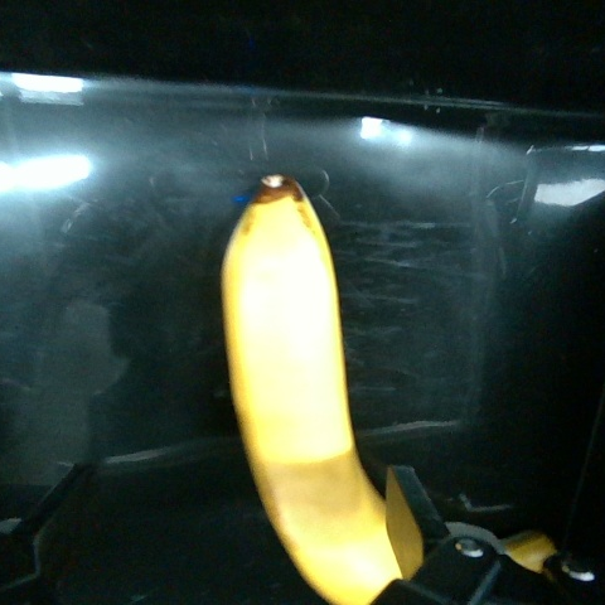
Where do I need to move, side to side and up and down, to be pointing at the banana @ column 288, row 416? Reply in plain English.
Answer: I'd say 1.5 centimeters right and 3.0 centimeters up.
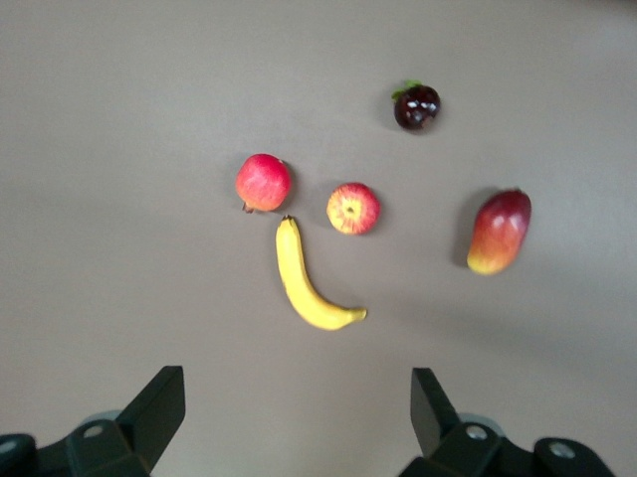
Where do I need to move, side to side and up and down, to be pointing at the oblong red-and-yellow fruit @ column 500, row 232? Reply in plain English.
Answer: I'd say 24.3 centimeters right and 4.6 centimeters up.
